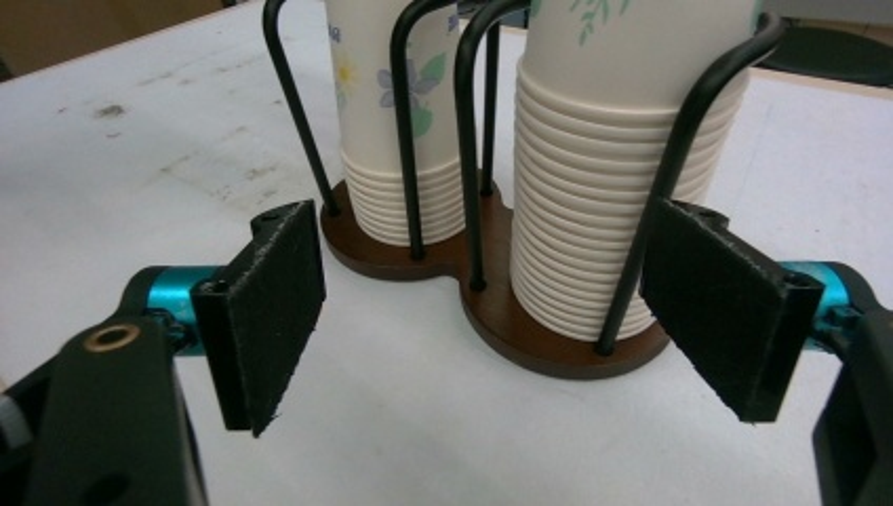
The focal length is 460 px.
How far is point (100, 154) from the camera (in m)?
0.36
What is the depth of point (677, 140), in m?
0.12
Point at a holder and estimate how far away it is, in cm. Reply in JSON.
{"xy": [557, 355], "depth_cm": 19.1}
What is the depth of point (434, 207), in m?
0.23
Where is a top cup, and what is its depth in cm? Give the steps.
Pixel: (618, 53)
Edge pixels: (525, 54), (719, 54)
Span in the image = 719 - 525 = 194 px
Actual span ≈ 5.4 cm
Depth = focal length · actual span / span in the image = 460 · 5.4 / 194 = 12.8 cm
